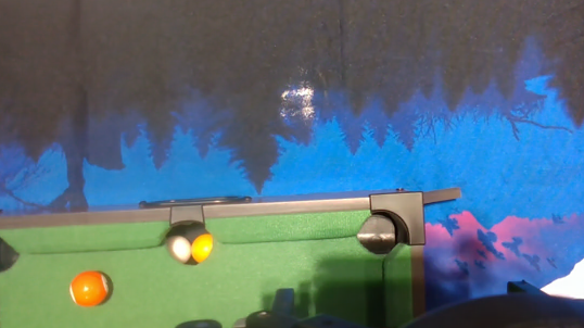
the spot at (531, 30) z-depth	16 inches
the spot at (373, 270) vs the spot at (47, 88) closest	The spot at (373, 270)
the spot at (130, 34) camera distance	17 inches
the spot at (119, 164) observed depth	17 inches
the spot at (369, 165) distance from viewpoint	17 inches
